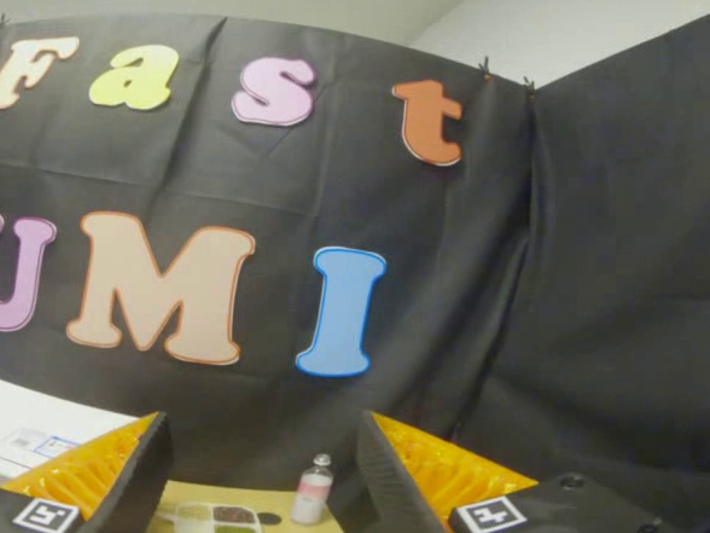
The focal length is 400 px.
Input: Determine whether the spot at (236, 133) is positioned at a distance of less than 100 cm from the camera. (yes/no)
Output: Yes
